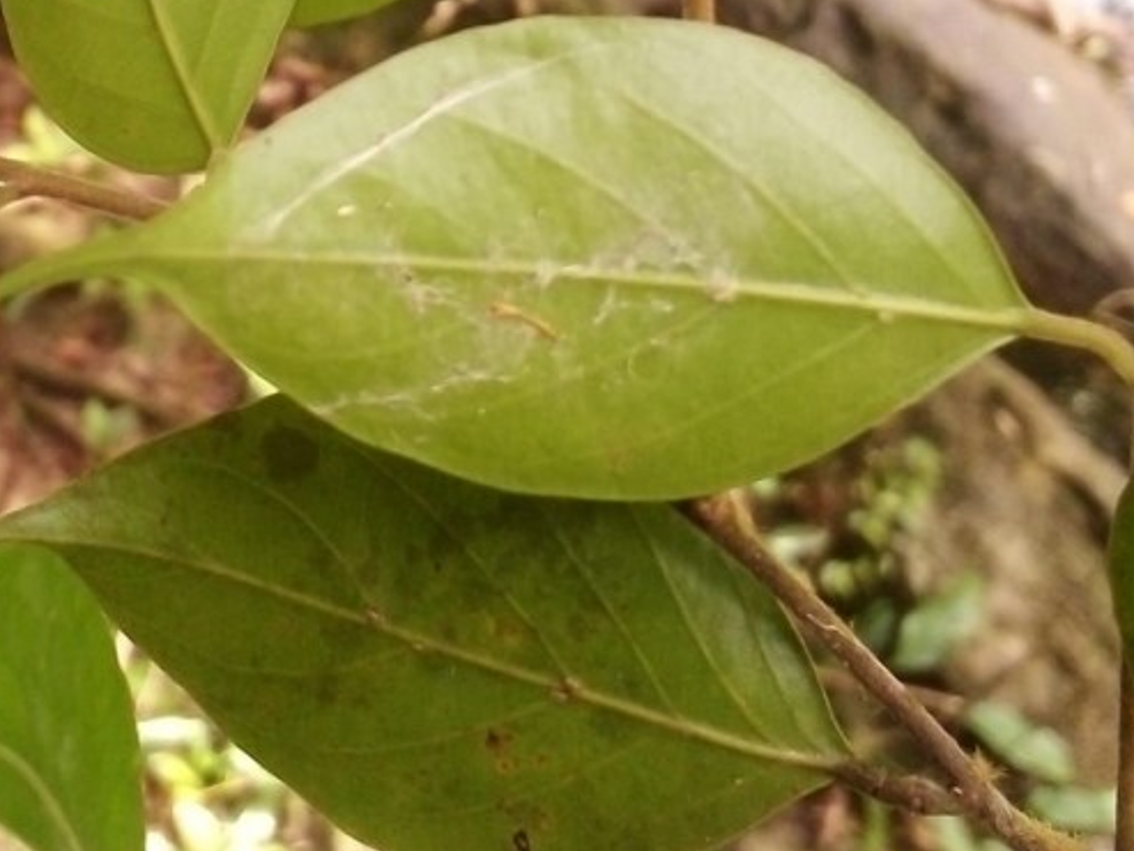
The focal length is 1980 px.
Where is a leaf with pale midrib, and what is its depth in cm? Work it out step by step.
Location: (585, 261)
Opposite edges: (14, 277), (1008, 270)
Apparent size = √((1008 - 14)² + (277 - 270)²) = 994 px
Actual size ≈ 9.0 cm
Depth = focal length · actual size / apparent size = 1980 · 9.0 / 994 = 17.9 cm
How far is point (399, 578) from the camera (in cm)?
20.9
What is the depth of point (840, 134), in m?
0.188
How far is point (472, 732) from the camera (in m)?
0.213
